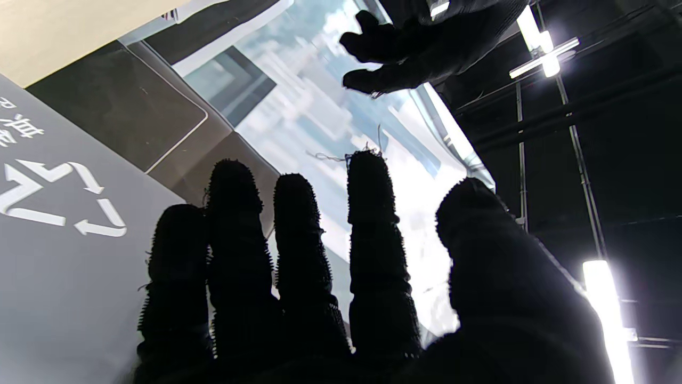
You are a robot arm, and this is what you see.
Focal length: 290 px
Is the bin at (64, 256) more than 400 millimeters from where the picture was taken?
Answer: No.
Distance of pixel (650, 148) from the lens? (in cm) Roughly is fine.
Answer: Depth: 217 centimeters.
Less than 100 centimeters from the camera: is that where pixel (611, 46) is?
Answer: No.
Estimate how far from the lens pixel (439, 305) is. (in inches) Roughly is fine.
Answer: 31 inches, roughly.
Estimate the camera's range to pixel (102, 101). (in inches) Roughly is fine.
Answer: Maybe 17 inches.
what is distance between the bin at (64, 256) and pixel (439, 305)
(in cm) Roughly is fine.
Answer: Close to 81 centimeters.
